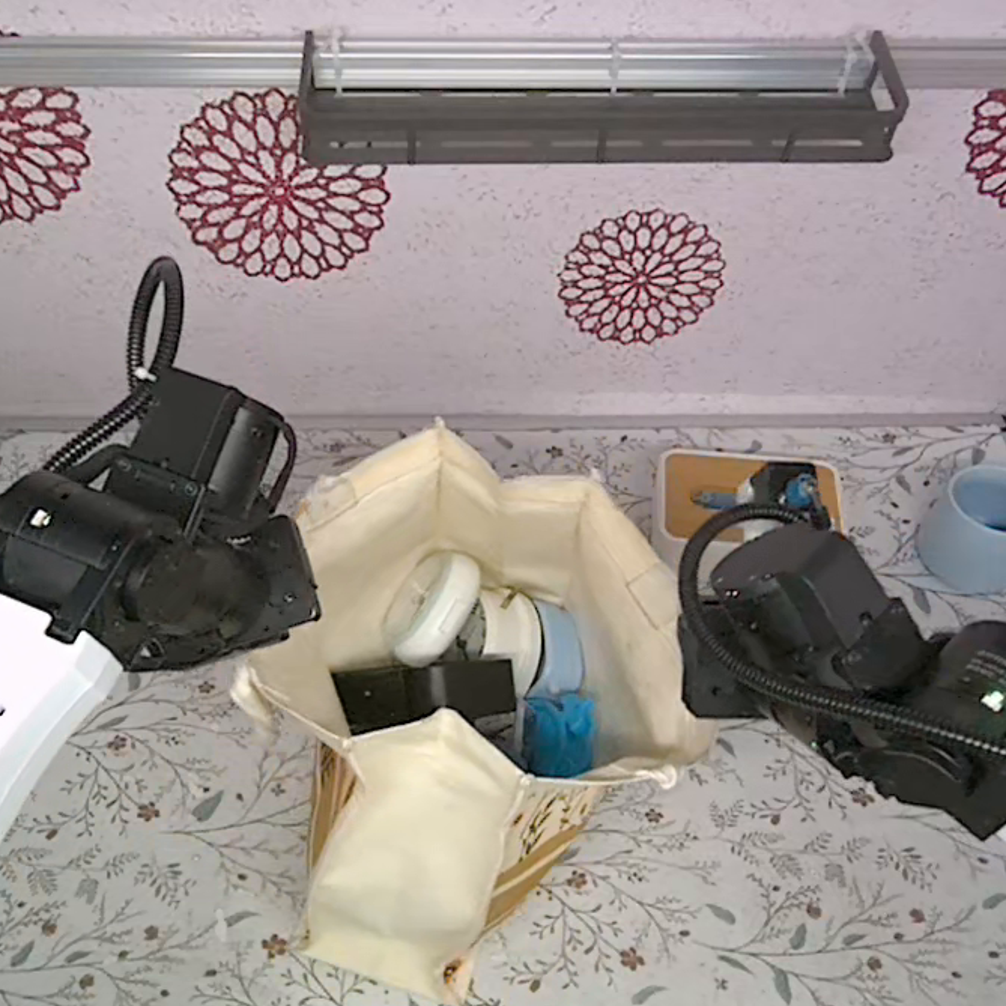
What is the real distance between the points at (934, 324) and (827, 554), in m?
0.79
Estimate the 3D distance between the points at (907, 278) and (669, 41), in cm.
38.1
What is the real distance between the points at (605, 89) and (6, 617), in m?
0.71
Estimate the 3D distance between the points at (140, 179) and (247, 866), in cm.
62.9
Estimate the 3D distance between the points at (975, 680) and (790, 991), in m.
0.48
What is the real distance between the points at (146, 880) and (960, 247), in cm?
96.9
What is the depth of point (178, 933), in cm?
88.5
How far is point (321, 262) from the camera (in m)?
1.12
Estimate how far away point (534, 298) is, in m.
1.16
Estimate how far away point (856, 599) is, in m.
0.51
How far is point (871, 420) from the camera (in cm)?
124.7
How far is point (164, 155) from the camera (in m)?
1.03
